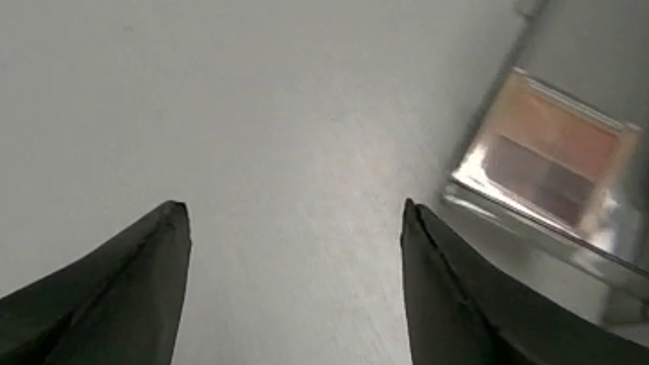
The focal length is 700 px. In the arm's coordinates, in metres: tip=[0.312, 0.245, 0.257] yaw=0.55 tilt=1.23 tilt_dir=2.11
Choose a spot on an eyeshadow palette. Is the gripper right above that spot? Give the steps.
Eyeshadow palette: at (544, 154)
Where the gripper would land: (302, 326)
Offset right in the image ≈ 0.117 m
Offset up in the image ≈ 0.075 m
Image right, in the arm's axes = (cos(yaw), sin(yaw)) = (cos(0.55), sin(0.55)) = (0.853, 0.523)
Image up, in the arm's axes = (-sin(yaw), cos(yaw)) = (-0.523, 0.853)
Move = offset right · image right + offset up · image up = 0.117 · (0.853, 0.523) + 0.075 · (-0.523, 0.853) = (0.061, 0.125) m
New position = tip + move = (0.312, 0.245) + (0.061, 0.125) = (0.373, 0.370) m
Distance to move = √(0.061² + 0.125²) = 0.139 m
Lined up (within 0.02 m)? 0.139 ≥ 0.02, so no
